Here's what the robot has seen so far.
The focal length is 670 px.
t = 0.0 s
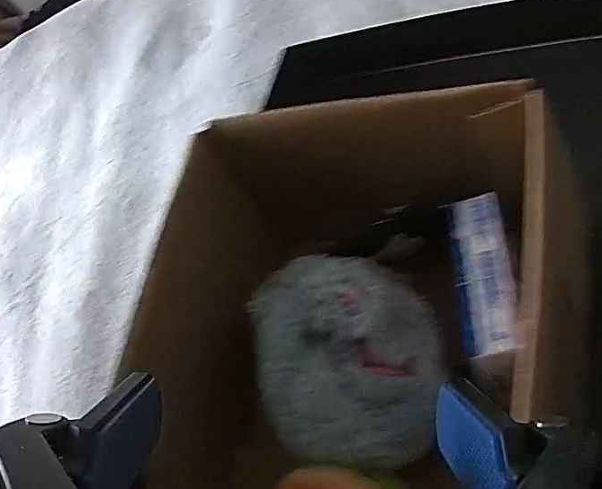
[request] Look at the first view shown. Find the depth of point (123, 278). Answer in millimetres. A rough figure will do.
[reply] 399 mm
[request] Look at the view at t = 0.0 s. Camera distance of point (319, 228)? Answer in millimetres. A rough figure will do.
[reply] 315 mm
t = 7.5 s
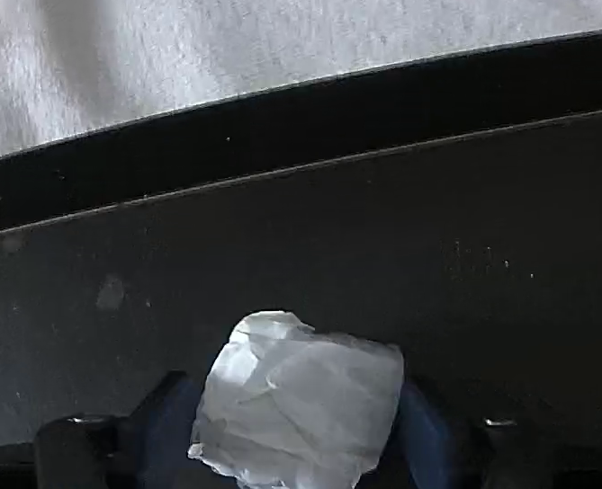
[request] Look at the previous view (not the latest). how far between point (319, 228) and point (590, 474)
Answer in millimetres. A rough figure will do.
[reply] 242 mm
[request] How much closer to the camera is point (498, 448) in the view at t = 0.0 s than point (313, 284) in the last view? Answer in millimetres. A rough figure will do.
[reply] 81 mm
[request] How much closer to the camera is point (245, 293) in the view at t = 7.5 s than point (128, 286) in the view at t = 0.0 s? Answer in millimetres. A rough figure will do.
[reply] 216 mm
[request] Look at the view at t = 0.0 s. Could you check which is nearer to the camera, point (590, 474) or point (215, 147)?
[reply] point (590, 474)
